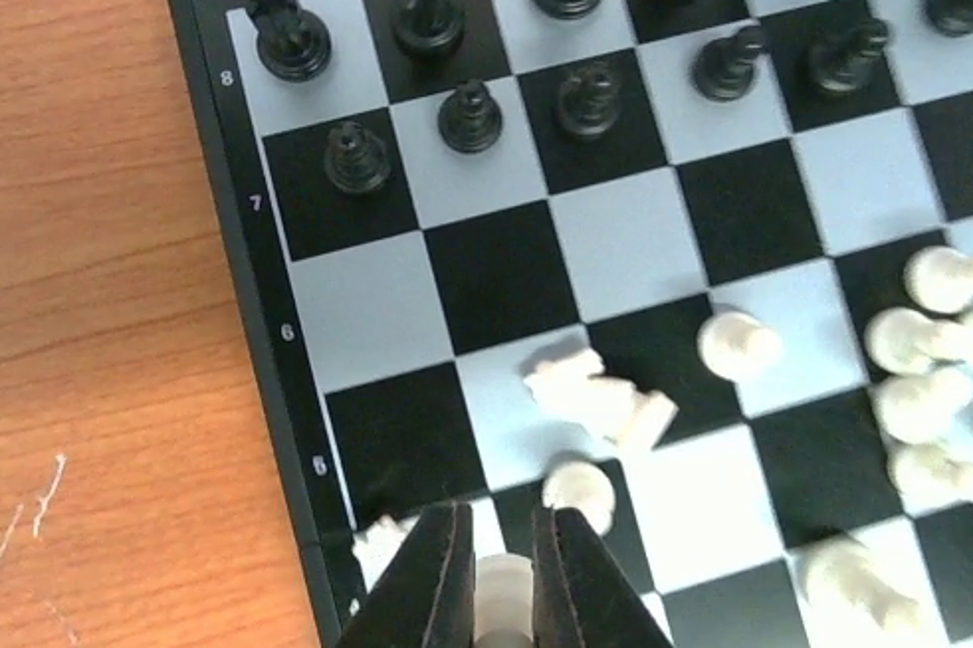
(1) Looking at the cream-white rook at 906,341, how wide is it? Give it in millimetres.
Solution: 14
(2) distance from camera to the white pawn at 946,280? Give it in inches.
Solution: 7.1
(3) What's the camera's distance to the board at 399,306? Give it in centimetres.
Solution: 18.3
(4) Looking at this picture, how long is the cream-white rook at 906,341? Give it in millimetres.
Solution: 24
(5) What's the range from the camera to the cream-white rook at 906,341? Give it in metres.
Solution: 0.177
